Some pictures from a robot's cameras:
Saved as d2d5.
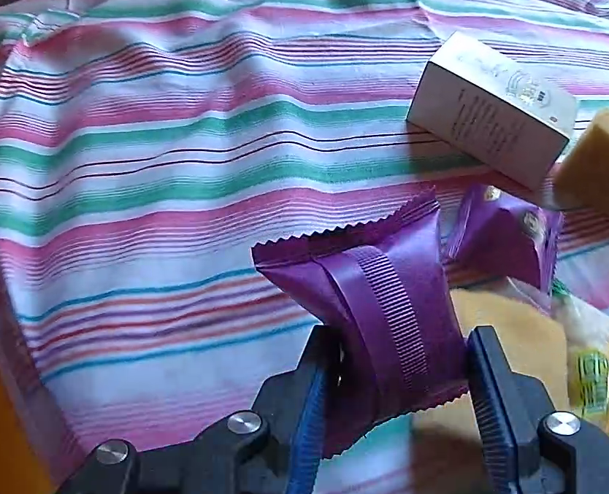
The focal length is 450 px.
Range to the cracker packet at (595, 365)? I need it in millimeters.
165
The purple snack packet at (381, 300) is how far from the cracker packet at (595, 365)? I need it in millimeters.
135
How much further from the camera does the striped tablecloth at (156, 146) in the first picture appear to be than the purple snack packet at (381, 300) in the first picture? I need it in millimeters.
140
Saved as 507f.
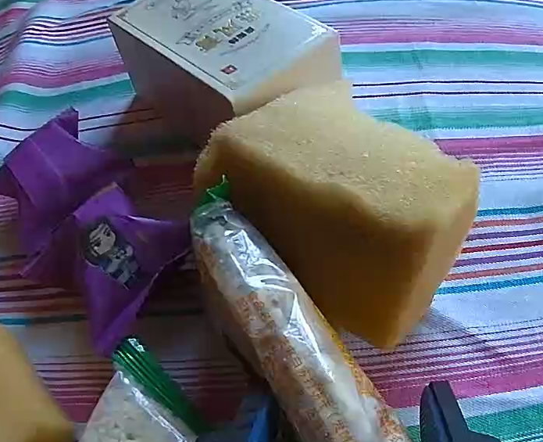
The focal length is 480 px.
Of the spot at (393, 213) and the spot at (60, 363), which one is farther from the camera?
spot at (60, 363)
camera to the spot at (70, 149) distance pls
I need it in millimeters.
184
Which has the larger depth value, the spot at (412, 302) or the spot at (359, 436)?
spot at (412, 302)
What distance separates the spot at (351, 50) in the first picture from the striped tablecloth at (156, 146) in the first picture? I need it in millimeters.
161
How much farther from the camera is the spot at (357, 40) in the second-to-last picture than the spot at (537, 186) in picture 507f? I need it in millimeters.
135
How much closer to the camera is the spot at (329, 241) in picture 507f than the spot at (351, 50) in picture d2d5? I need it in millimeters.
185
